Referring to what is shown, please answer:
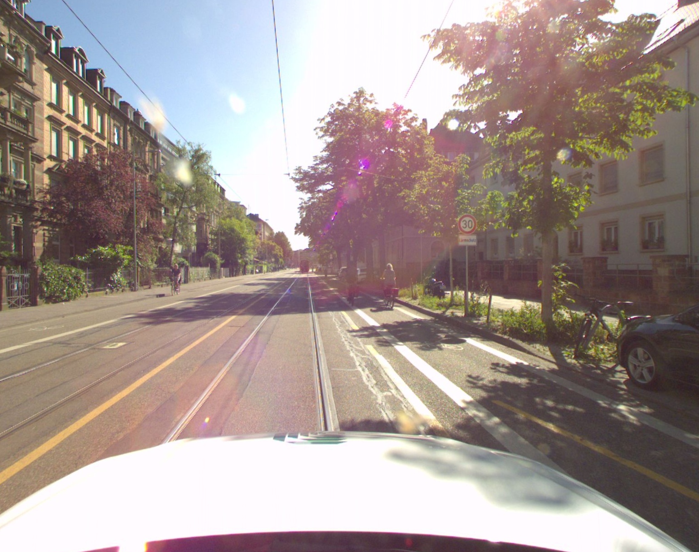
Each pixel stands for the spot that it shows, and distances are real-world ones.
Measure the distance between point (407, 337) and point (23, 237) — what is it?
22244 millimetres

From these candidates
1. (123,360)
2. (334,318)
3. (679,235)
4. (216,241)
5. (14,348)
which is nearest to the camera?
(123,360)

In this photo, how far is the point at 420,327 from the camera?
11480 millimetres

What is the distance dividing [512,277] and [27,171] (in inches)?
989

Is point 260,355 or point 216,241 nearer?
point 260,355

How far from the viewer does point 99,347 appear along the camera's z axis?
318 inches

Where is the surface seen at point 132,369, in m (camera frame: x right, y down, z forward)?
(-3.29, 1.39, 6.31)

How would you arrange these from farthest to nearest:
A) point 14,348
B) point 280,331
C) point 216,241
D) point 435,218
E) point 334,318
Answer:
1. point 216,241
2. point 435,218
3. point 334,318
4. point 280,331
5. point 14,348

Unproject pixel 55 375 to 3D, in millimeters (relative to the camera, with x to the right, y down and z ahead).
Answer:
(-4223, 1408, 5881)

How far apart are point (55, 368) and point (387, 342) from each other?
592cm

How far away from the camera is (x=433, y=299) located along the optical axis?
16.8 metres

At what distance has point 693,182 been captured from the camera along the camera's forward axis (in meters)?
18.7

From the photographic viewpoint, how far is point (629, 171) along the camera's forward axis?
22.1 metres

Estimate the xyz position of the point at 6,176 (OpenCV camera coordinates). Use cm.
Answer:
(-1684, -481, 1961)

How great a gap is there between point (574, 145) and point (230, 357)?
9.15 metres

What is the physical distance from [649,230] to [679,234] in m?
1.85

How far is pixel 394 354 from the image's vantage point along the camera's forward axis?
7.92m

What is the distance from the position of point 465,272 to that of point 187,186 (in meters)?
29.2

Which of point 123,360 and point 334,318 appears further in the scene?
point 334,318

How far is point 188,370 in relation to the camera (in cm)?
643

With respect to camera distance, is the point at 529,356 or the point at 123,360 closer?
the point at 123,360

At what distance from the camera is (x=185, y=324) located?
11371mm

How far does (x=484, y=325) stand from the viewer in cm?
1106
